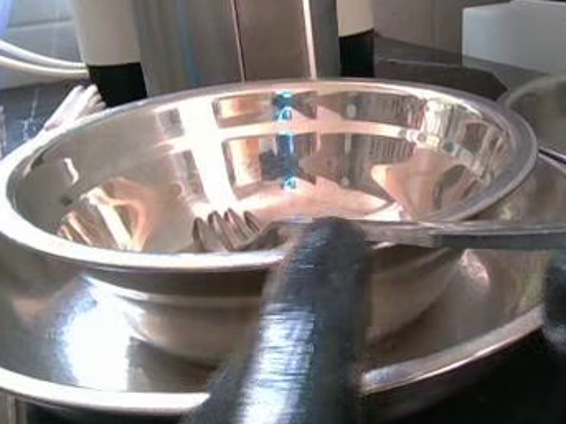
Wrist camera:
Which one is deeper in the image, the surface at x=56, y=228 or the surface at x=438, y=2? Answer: The surface at x=438, y=2
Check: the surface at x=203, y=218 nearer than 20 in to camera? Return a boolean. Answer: True
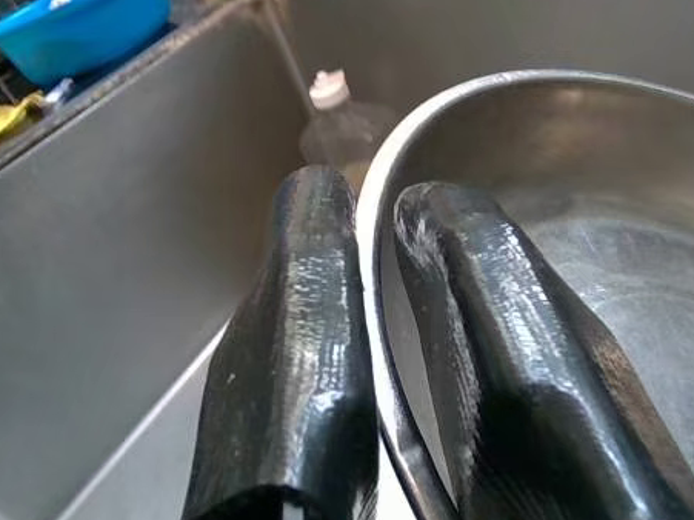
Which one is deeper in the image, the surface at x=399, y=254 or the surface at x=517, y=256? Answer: The surface at x=399, y=254
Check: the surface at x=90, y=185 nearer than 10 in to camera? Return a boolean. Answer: False
